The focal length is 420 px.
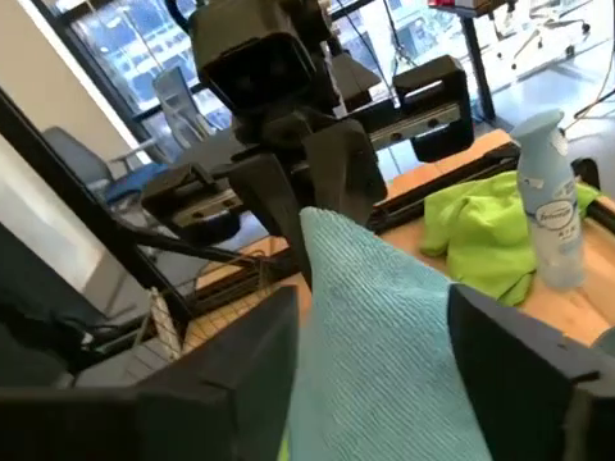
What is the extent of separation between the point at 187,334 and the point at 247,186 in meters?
0.688

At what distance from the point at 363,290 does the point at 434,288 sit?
0.031 m

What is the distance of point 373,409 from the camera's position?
15.9cm

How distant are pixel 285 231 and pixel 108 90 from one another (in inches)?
155.38

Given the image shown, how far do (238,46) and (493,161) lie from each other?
725mm

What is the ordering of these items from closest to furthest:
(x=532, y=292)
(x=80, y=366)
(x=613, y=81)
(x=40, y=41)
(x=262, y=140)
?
1. (x=262, y=140)
2. (x=532, y=292)
3. (x=80, y=366)
4. (x=613, y=81)
5. (x=40, y=41)

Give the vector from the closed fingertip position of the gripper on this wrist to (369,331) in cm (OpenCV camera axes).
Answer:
(0.5, 2.1, 5.3)

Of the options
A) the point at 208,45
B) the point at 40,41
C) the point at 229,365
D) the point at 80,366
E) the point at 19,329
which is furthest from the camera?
the point at 40,41

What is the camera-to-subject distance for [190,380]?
0.200 ft

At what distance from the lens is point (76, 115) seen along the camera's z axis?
340.7 centimetres

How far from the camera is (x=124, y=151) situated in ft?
12.054

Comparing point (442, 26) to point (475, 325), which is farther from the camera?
point (442, 26)

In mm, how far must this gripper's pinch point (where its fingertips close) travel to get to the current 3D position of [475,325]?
28

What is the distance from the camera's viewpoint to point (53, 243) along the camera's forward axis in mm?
3095

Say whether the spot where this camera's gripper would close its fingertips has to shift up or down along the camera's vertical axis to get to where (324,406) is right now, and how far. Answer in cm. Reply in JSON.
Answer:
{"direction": "down", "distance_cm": 5.3}

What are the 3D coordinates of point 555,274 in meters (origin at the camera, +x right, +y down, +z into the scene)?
(0.317, 0.057, 0.507)

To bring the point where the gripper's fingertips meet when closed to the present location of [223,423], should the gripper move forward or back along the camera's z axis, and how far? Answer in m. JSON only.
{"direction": "back", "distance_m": 0.051}

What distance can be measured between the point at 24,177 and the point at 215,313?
2962mm

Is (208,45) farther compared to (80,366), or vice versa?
(80,366)

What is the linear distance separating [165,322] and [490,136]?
0.764 m

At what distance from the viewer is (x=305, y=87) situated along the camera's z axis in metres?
0.220

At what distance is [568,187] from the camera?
0.434 m

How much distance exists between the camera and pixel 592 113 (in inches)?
90.13

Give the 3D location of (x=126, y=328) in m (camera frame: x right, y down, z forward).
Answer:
(-0.388, 0.212, 0.926)

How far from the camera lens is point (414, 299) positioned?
162mm

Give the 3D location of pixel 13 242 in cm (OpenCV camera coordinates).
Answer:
(-173.9, 7.3, 259.5)

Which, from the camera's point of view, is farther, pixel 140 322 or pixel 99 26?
pixel 99 26
